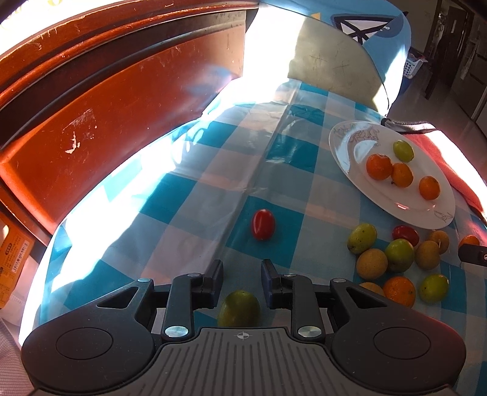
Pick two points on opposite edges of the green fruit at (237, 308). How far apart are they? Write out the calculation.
Physical size ≈ 2.5 cm
Edges: (220, 308), (260, 308)
Size in pixels = 260 - 220 = 40 px
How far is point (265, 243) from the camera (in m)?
0.19
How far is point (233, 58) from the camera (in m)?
0.34
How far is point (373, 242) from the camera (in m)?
0.17
